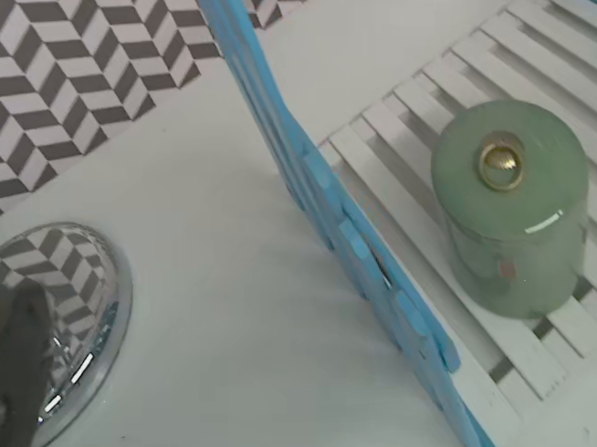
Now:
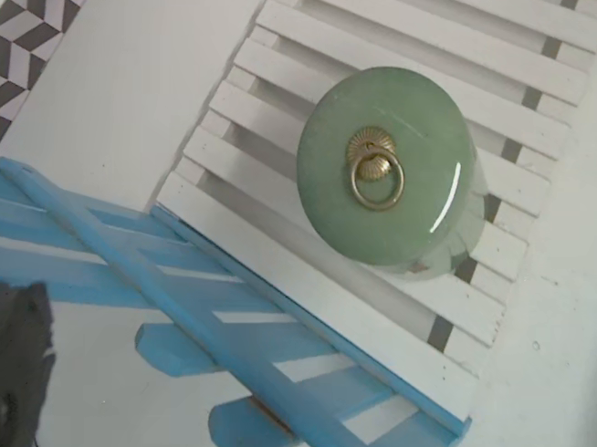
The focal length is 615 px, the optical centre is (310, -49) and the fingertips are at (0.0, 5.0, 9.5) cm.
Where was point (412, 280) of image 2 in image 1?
[489, 310]
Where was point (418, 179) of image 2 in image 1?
[534, 181]
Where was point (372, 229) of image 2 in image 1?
[481, 204]
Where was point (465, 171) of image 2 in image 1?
[574, 200]
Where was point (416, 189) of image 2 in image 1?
[530, 187]
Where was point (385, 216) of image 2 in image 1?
[497, 197]
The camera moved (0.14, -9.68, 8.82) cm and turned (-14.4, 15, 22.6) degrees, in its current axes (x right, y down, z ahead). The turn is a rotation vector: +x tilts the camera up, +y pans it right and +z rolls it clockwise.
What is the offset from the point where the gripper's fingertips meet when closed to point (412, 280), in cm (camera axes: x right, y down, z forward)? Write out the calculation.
Same point in image 1: (489, 310)
Lens distortion: small
Corrected for the turn = (489, 310) rotated by (14.4, -15, -22.6) degrees = (396, 64)
Shift in y = 64 - 280 = -216 px
Pixels from centre = 64 - (-49) = 113 px
Depth = (focal length * move down - pixels from centre * move ahead) / shift = (615 * (-9.68) - 113 * 8.82) / (-216) = (-5953.2 - 996.66) / (-216) = -6949.86 / (-216) = 32.2 cm
Right of the camera ≈ 5.2 cm
Down from the camera ≈ 16.1 cm
From the fingertips = (right, down, depth) - fingertips = (5.2, 16.1, 32.2) - (0.0, 5.0, 9.5) = (5.2, 11.1, 22.7) cm
Is that point where the fingertips would close? no
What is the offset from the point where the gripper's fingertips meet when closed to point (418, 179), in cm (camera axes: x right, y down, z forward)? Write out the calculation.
Same point in image 1: (534, 181)
Lens distortion: small
Corrected for the turn = (534, 181) rotated by (14.4, -15, -22.6) degrees = (395, -51)
Shift in y = -51 - 179 = -230 px
Pixels from centre = -51 - (-49) = -2 px
Depth = (focal length * move down - pixels from centre * move ahead) / shift = (615 * (-9.68) - (-2) * 8.82) / (-230) = (-5953.2 - (-17.64)) / (-230) = -5935.56 / (-230) = 25.8 cm
Right of the camera ≈ 4.4 cm
Down from the camera ≈ 8.9 cm
From the fingertips = (right, down, depth) - fingertips = (4.4, 8.9, 25.8) - (0.0, 5.0, 9.5) = (4.4, 3.9, 16.3) cm
Is that point where the fingertips would close? no
